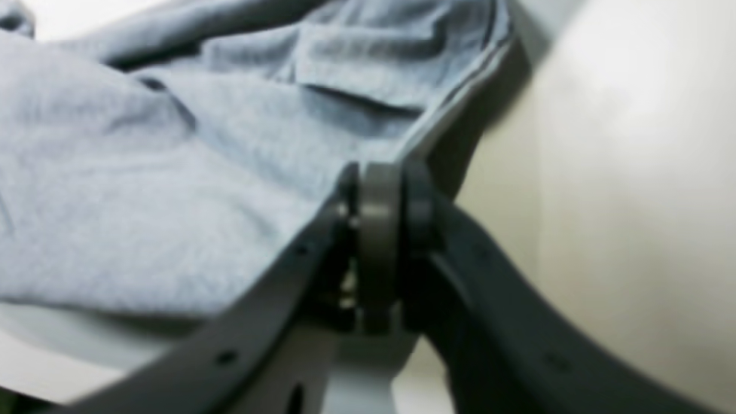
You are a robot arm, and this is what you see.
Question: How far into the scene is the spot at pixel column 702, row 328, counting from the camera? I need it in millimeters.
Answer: Approximately 179 millimeters.

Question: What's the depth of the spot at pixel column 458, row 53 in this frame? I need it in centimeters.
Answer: Around 20.8 centimeters.

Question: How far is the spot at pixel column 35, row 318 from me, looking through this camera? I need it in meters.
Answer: Approximately 0.304 meters.

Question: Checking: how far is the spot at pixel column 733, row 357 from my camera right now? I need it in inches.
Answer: The camera is 6.8 inches from the spot at pixel column 733, row 357.

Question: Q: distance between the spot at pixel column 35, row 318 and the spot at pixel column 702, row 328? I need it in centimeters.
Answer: Best guess: 41.1 centimeters.

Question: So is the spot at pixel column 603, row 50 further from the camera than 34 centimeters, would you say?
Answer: Nope.

